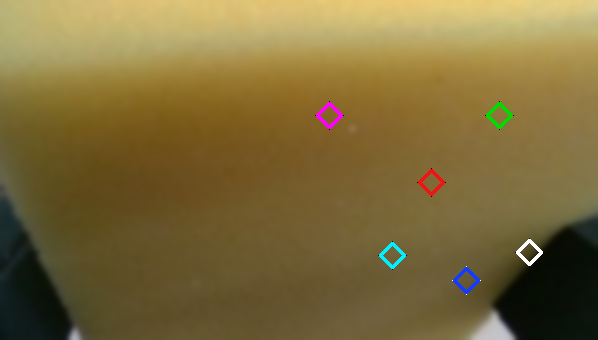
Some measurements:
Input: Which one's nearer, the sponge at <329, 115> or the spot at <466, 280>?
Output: The sponge at <329, 115>
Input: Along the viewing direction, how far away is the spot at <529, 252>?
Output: 7.5 cm
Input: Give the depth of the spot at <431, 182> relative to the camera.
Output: 5.3 cm
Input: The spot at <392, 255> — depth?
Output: 6.4 cm
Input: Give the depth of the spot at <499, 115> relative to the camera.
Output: 4.6 cm
